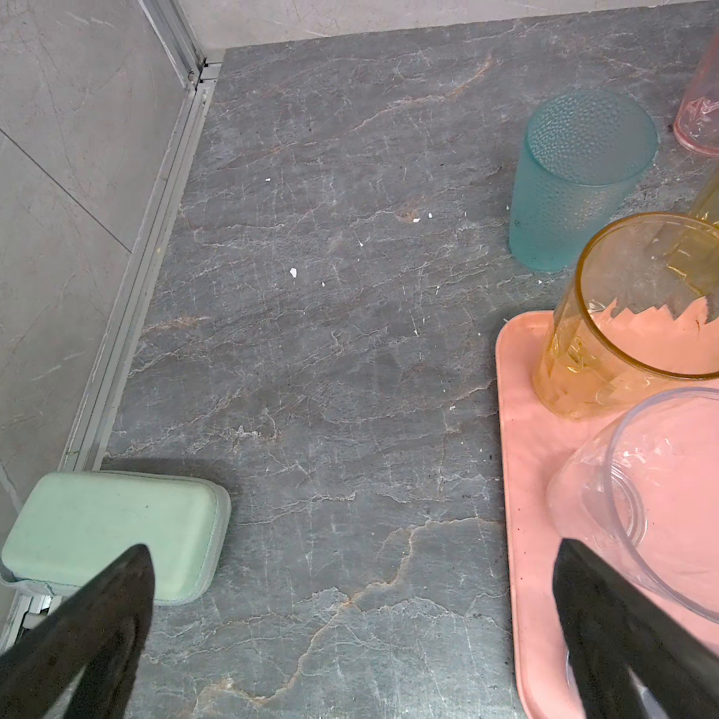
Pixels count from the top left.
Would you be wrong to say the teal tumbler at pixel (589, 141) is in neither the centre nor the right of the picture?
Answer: Yes
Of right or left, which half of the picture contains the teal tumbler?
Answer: Right
